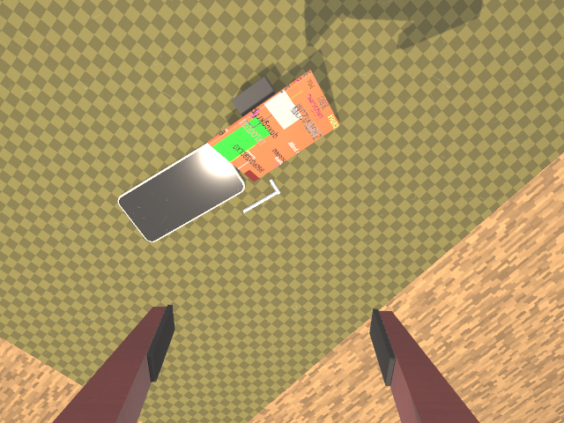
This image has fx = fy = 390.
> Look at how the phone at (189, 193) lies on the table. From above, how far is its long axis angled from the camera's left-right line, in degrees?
about 30°
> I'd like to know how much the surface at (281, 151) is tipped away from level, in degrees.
about 43°
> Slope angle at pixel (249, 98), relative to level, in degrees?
about 0°
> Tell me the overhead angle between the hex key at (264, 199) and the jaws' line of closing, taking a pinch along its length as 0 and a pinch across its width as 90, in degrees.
about 33°
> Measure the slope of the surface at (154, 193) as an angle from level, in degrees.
about 0°
